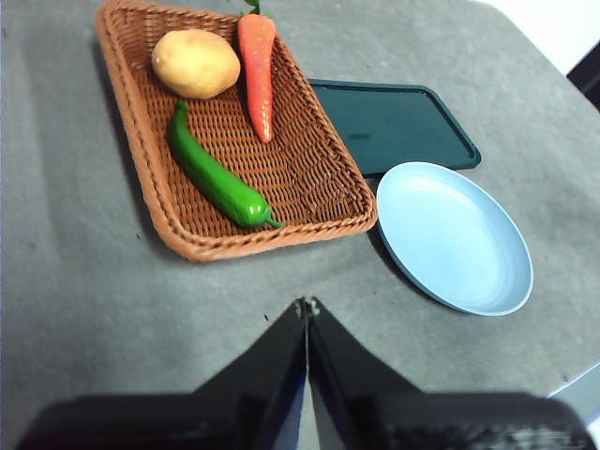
Relative to the camera, where is the tan potato? Axes are x right, y down, z forward; units are centimetres.
Answer: (-10.4, -15.2, 39.9)
From the gripper camera's point of view, where exactly is the orange carrot? Please answer with x, y, z in centimetres using the axes x right, y down, z forward.
Answer: (-5.1, -16.3, 44.5)
